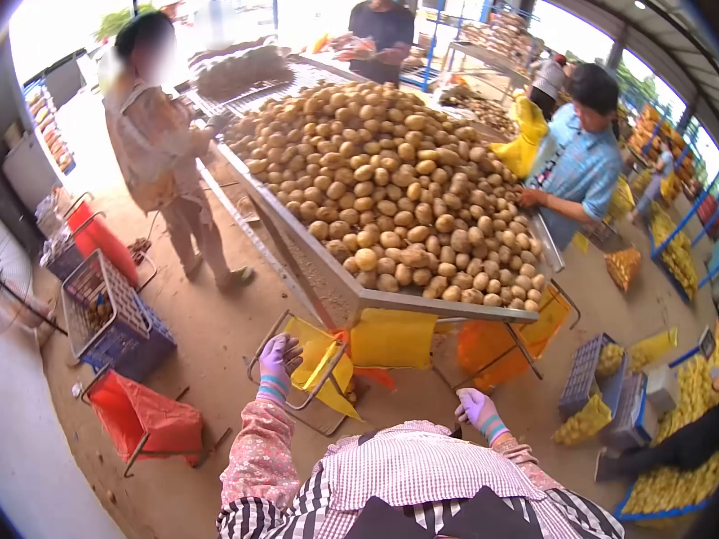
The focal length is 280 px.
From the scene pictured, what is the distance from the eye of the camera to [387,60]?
1317mm

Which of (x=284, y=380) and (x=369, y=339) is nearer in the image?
(x=284, y=380)

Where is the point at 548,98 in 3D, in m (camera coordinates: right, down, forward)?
(2.336, -2.097, 2.324)

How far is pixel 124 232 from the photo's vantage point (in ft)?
5.271

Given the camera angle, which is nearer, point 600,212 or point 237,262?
point 600,212

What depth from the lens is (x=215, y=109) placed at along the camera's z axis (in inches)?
47.44

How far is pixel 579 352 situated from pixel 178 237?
2611mm

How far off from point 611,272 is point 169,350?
3.595 m

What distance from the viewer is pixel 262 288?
1563 millimetres

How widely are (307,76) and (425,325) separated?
165.7 cm

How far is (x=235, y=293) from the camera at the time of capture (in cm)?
149.7

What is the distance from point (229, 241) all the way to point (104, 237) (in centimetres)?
87.4

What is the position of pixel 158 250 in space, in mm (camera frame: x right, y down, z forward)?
(-1405, -137, 1567)

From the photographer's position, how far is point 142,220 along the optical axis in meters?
1.696

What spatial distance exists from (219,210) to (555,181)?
2109 millimetres

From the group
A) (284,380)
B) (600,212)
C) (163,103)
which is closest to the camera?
(284,380)

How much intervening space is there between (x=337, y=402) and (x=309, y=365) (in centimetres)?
18.8

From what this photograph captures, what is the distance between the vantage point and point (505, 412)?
1.326 metres

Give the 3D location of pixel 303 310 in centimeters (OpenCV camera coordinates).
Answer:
(-30.6, 22.5, 148.3)

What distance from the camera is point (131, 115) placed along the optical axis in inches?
21.89

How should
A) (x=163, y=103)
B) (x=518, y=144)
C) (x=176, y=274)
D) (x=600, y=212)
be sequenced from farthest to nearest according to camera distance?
1. (x=176, y=274)
2. (x=518, y=144)
3. (x=600, y=212)
4. (x=163, y=103)

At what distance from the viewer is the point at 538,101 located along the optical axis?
247.5 cm

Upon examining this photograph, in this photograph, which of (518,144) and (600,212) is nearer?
(600,212)
